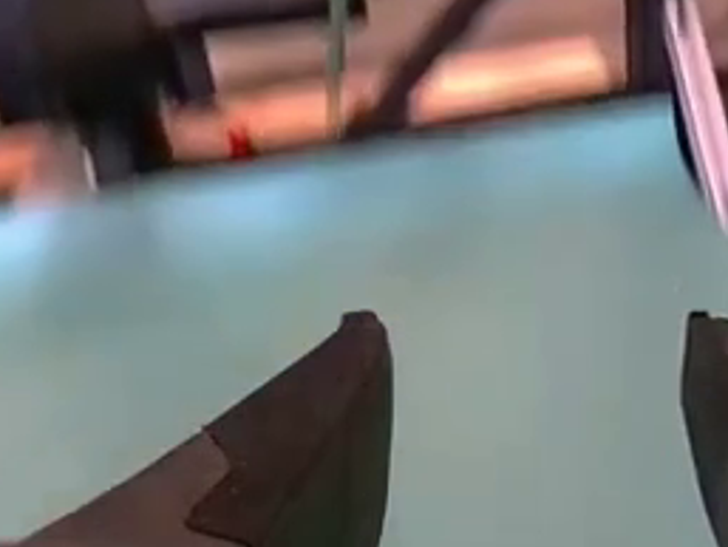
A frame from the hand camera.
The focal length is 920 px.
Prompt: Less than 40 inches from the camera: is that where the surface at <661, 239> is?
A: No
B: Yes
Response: B

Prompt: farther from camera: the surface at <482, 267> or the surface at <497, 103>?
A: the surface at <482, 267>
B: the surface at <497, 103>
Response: B

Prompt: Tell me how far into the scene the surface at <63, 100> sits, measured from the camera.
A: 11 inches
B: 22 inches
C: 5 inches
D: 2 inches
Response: B

